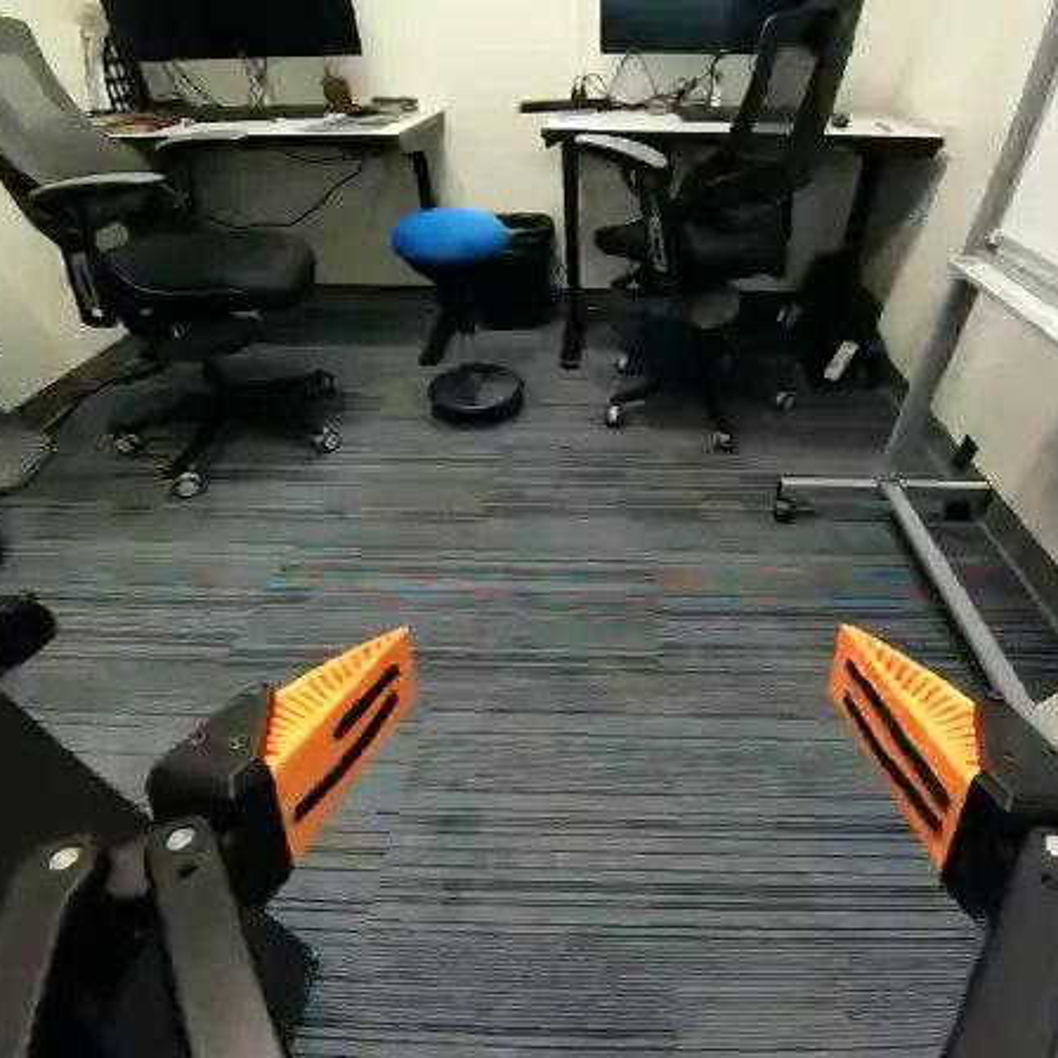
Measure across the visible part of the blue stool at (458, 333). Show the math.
Physical size ≈ 60.3 cm
Edge pixels: (449, 210), (466, 421)
Apparent size = √((466 − 449)² + (421 − 210)²) = 212 px
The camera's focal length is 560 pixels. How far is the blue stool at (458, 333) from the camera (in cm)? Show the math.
Depth = focal length × physical size ÷ apparent size = 560 × 60.3 ÷ 212 = 159.3 cm
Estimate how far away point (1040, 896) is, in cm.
9.4
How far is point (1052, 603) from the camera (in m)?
1.247
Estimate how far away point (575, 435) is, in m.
1.832
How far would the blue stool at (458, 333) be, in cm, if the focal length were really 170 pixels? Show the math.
Depth = focal length × physical size ÷ apparent size = 170 × 60.3 ÷ 212 = 48.4 cm
